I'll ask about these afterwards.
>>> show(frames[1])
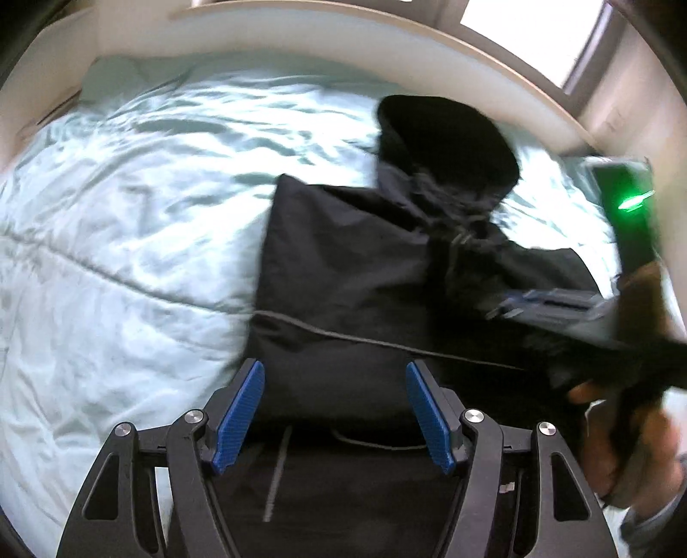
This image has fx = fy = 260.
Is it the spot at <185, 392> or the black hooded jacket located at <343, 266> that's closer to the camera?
The spot at <185, 392>
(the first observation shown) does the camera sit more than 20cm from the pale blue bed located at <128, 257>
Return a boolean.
True
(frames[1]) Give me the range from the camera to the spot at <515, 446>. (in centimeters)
6.1cm
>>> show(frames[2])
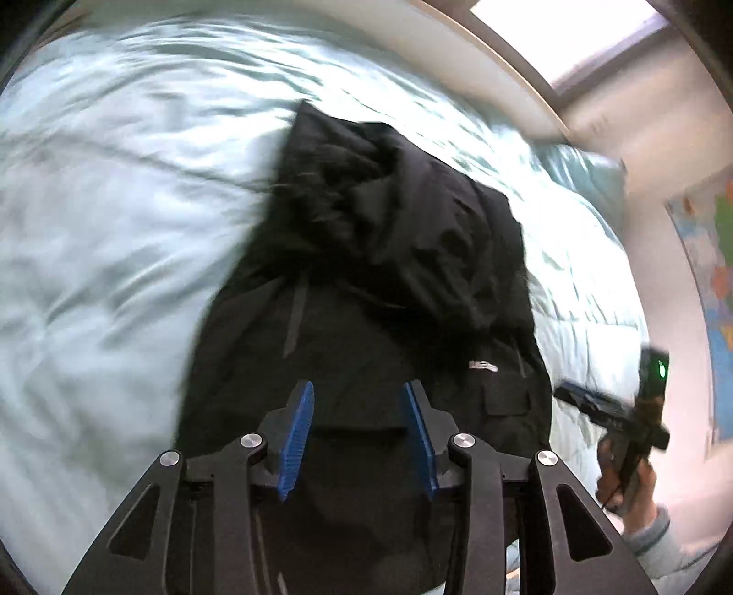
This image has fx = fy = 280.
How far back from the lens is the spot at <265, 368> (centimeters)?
20.6cm
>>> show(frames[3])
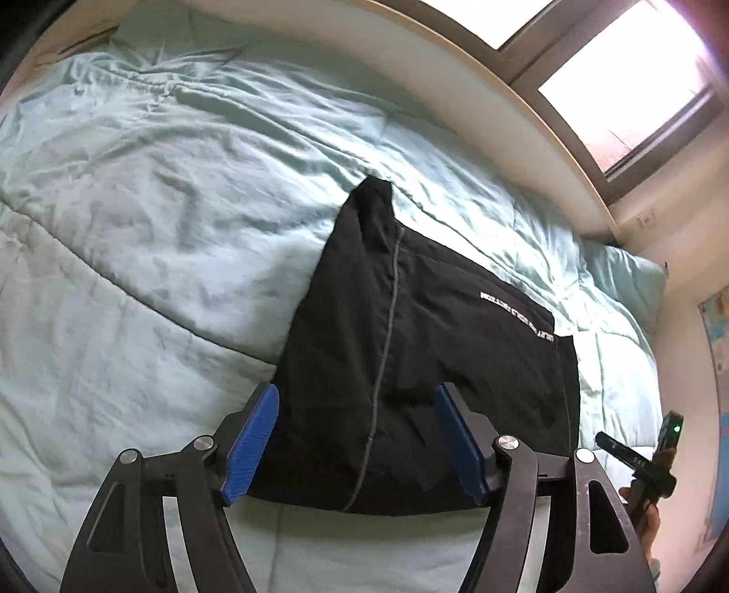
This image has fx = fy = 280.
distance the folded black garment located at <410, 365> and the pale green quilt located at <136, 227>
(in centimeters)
29.1cm
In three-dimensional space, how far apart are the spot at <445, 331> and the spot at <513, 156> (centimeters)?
63.5cm
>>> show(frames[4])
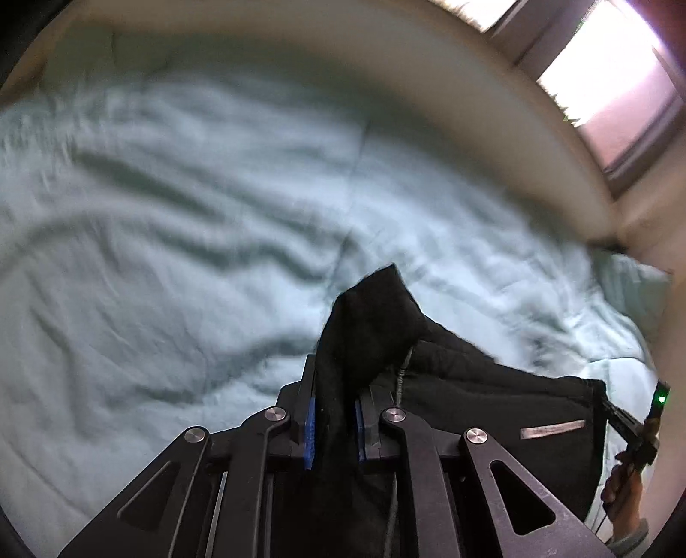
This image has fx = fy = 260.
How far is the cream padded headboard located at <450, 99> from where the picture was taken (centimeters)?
35.9cm
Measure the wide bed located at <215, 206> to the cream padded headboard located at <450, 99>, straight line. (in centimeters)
45.3cm
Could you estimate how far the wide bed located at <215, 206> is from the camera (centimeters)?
18.1cm
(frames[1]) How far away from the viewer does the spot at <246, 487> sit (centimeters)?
16.5cm
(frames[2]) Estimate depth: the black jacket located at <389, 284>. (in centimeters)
28.7cm
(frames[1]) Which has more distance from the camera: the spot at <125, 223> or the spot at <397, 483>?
The spot at <125, 223>
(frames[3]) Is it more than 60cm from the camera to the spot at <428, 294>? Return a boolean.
False
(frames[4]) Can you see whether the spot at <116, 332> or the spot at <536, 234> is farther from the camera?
The spot at <536, 234>
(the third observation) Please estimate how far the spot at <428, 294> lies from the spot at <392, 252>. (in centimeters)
5.5cm
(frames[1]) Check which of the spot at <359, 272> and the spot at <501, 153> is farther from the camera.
The spot at <501, 153>
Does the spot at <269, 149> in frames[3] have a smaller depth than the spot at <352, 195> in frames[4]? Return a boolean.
False
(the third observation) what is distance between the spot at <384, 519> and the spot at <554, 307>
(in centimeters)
59.5cm
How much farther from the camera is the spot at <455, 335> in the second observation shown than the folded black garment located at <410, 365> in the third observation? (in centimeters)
8.5cm
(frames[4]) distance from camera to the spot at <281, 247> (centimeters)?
19.9cm
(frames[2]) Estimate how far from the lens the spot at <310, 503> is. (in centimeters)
18.3cm
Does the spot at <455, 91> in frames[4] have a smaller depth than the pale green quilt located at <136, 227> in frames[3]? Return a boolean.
False
